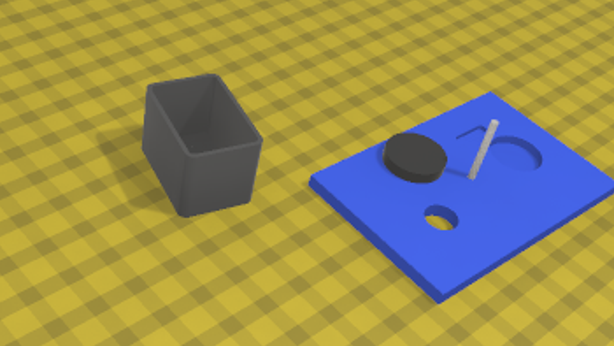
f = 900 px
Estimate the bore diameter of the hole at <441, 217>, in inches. approximately 0.9 inches
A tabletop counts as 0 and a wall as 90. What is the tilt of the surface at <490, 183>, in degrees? approximately 0 deg
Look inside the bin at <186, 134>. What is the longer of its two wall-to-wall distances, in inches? approximately 2.5 inches
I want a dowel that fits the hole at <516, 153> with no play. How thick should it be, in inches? approximately 1.4 inches
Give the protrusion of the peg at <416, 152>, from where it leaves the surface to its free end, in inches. approximately 0.3 inches
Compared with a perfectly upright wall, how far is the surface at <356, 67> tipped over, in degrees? approximately 90 deg
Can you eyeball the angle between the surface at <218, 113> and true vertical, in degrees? approximately 1 deg
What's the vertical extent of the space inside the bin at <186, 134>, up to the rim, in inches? approximately 1.8 inches
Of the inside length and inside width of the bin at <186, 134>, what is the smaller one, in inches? approximately 1.7 inches
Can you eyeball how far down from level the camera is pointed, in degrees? approximately 41 deg
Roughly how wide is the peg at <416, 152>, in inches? approximately 1.6 inches
